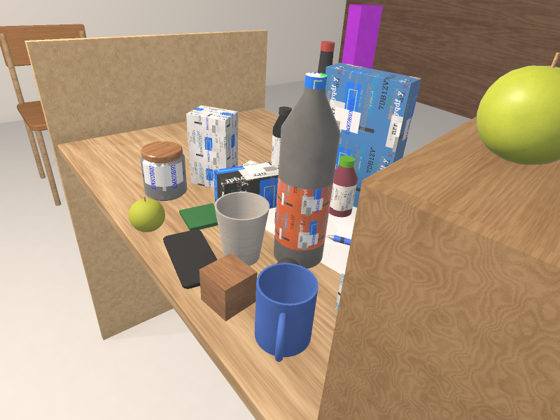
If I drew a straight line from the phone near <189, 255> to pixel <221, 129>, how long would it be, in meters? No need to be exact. Roughly 0.28 m.
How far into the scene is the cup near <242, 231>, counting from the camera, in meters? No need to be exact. Roughly 0.62 m.
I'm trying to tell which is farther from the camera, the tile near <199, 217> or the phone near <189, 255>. The tile.
